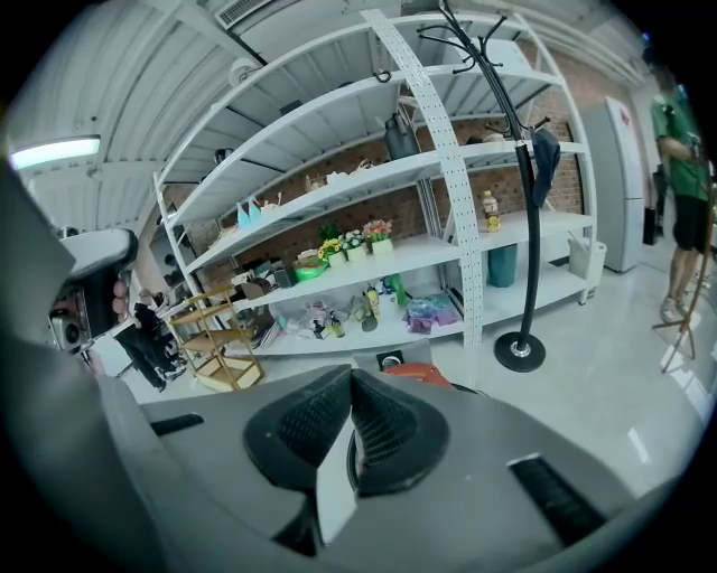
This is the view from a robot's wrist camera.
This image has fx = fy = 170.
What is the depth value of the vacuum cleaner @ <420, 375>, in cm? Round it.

Approximately 40 cm.

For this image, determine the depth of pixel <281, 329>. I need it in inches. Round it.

Approximately 57 in.

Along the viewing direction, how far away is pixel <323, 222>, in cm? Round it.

Approximately 141 cm.

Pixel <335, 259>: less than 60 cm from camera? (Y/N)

N.

